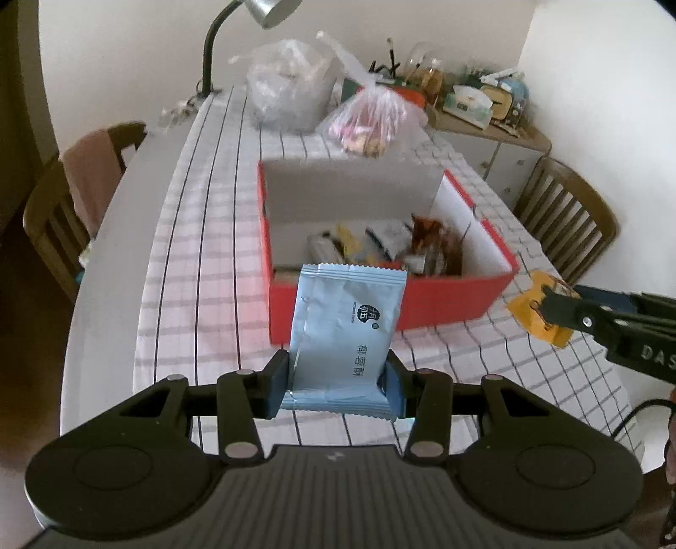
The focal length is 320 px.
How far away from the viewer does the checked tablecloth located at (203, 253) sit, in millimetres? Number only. 402
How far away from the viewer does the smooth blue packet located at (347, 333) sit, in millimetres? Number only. 133
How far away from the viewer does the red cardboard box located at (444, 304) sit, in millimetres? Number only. 330
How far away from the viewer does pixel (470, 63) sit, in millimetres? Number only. 938
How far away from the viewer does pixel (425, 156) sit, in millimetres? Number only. 702
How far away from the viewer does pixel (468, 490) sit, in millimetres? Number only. 45
